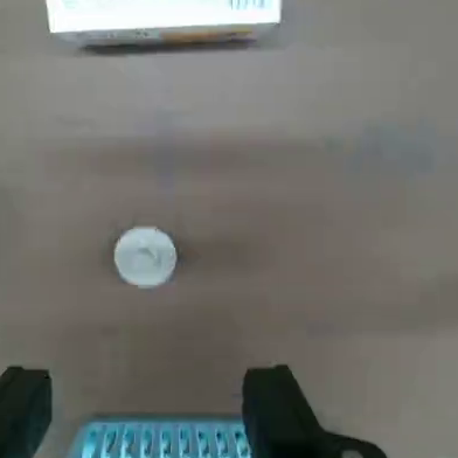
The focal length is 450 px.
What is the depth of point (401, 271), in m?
0.45
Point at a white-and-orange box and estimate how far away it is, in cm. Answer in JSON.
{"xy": [162, 2], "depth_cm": 29.9}
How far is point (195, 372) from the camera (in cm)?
48.4
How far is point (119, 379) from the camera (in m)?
0.49
